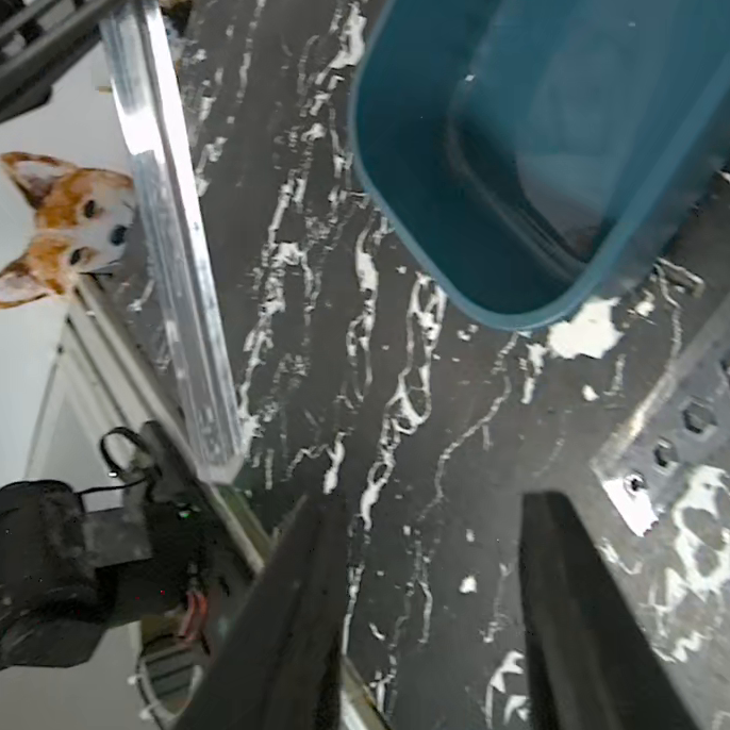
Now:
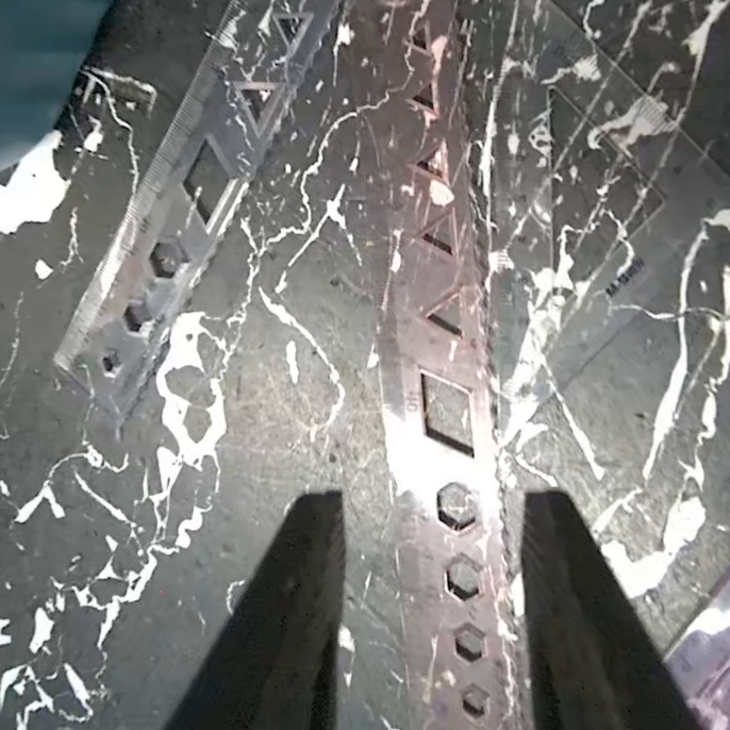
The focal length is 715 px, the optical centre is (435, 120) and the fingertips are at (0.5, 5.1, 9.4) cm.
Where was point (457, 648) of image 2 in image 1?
out of view
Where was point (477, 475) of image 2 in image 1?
out of view
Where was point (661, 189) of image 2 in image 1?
out of view
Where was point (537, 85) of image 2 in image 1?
out of view
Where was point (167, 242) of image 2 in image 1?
[699, 404]
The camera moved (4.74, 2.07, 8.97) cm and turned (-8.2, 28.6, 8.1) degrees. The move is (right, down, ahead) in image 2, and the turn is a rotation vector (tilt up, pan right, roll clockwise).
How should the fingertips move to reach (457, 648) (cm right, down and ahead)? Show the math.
In image 1: out of view, so can't triangulate
Depth by eye ≈ 19.8 cm
Right of the camera ≈ 0.6 cm
Down from the camera ≈ 13.7 cm
From the fingertips = (right, down, depth) − fingertips = (0.6, 13.7, 19.8) − (0.5, 5.1, 9.4) = (0.1, 8.6, 10.4) cm
Would the fingertips close on that exact spot? no
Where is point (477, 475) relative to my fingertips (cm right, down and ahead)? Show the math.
In image 1: out of view, so can't triangulate
Depth by eye ≈ 19.5 cm
Right of the camera ≈ 1.1 cm
Down from the camera ≈ 9.0 cm
From the fingertips = (right, down, depth) − fingertips = (1.1, 9.0, 19.5) − (0.5, 5.1, 9.4) = (0.6, 3.9, 10.1) cm
Would the fingertips close on that exact spot? no
